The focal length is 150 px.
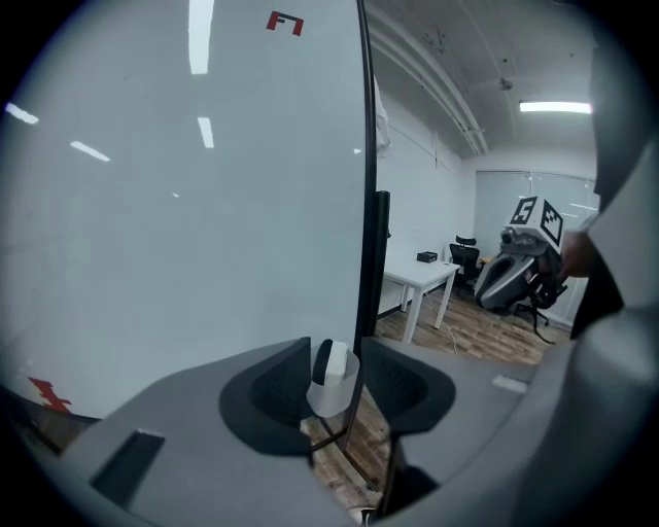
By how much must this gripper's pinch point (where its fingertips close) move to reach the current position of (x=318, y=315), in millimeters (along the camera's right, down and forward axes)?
(-25, 19, 93)

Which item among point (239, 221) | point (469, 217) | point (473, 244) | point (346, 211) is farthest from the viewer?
point (469, 217)

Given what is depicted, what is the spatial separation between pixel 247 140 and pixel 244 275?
0.130 metres

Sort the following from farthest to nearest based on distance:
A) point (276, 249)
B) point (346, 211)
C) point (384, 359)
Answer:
1. point (346, 211)
2. point (276, 249)
3. point (384, 359)

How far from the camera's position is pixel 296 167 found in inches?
5.64

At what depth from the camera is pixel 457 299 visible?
86.79 inches

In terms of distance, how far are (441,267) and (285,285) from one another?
5.313 feet

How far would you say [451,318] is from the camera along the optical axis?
172.2 centimetres

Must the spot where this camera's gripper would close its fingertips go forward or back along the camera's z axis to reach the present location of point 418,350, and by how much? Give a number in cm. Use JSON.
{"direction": "back", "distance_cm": 3.2}

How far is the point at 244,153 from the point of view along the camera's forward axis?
0.376 ft

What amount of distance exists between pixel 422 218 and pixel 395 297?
110.3 centimetres

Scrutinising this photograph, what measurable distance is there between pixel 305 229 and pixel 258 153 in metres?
0.089

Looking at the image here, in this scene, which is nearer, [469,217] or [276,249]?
[276,249]

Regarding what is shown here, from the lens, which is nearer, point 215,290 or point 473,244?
point 215,290

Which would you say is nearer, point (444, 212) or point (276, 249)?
point (276, 249)

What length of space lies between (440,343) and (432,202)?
6.035 ft

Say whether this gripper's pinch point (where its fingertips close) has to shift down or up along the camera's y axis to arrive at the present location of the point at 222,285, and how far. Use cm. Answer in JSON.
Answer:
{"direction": "up", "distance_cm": 3.1}

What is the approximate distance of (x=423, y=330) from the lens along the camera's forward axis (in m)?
1.554

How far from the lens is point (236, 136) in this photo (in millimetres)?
106

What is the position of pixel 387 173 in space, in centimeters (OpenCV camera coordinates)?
(56.0, -89.1, 138.4)

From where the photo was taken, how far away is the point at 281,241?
15.5 cm

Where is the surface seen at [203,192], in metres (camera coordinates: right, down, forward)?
(-0.111, -0.060, 0.106)

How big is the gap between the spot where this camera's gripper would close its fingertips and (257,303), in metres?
0.099

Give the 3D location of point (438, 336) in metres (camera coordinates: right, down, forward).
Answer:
(1.193, 0.830, 1.447)

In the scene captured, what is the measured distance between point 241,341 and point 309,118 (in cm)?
26.2

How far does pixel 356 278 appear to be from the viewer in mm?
224

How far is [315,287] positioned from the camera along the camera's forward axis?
190 millimetres
